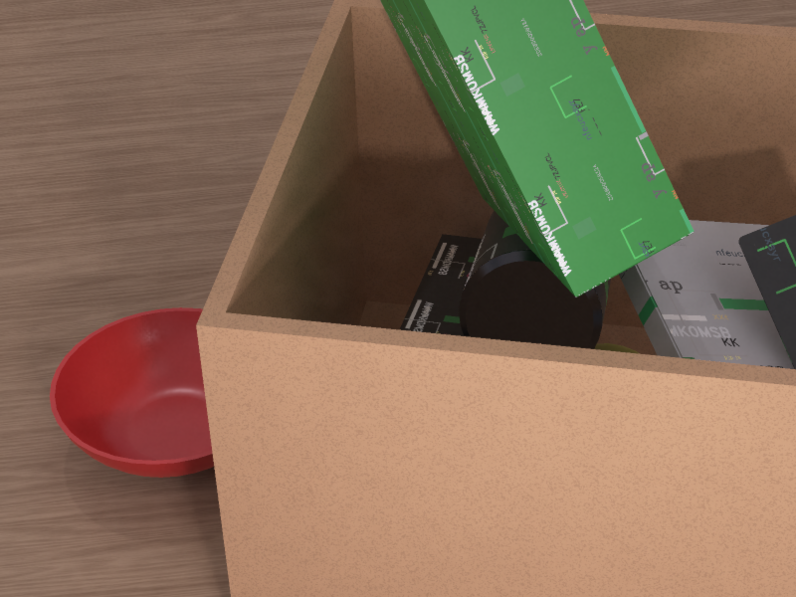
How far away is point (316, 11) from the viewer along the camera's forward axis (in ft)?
4.911

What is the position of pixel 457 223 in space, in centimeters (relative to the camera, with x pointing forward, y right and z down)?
(115.2, 3.6, -4.6)

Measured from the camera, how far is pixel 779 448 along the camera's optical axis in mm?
831

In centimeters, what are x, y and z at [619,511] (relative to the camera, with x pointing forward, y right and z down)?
(87.4, 10.3, 10.0)

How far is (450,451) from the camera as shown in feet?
2.855

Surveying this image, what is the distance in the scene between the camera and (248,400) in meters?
0.874

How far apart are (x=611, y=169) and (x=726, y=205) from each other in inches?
10.86

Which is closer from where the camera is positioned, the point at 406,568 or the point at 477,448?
the point at 477,448

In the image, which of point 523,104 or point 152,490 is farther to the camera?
point 152,490

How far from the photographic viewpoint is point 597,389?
829 millimetres

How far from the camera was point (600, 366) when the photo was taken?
0.821 metres

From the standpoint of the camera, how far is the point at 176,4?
4.961 feet

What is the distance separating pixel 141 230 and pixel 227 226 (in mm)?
58

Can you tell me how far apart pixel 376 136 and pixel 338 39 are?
0.094 m

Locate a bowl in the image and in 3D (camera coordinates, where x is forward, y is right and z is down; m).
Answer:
[137,395], at (1.138, -0.158, 0.059)

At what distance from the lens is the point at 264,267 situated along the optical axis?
36.31 inches

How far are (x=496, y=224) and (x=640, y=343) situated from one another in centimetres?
19.6

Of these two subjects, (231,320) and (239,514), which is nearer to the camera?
(231,320)
